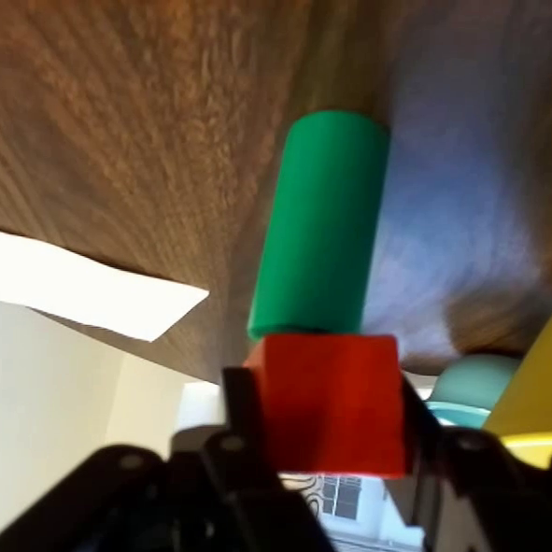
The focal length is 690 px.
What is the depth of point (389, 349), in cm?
14.6
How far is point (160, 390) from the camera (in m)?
1.700
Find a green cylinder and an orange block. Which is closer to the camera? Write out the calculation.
Green cylinder: pixel (321, 224), depth ≈ 17.4 cm
Orange block: pixel (331, 403), depth ≈ 14.3 cm
Depths: 14.3 < 17.4
Closer to the camera: orange block
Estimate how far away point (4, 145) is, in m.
0.238
